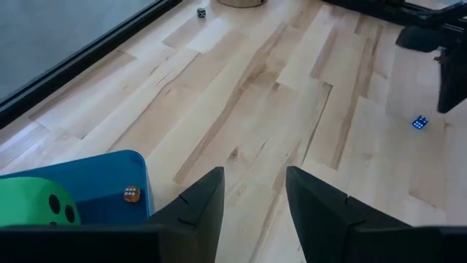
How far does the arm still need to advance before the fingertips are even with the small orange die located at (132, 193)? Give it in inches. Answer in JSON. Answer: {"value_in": 4.7}
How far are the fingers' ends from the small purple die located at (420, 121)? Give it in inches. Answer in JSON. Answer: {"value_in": 14.6}
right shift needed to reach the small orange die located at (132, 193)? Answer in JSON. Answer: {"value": false}
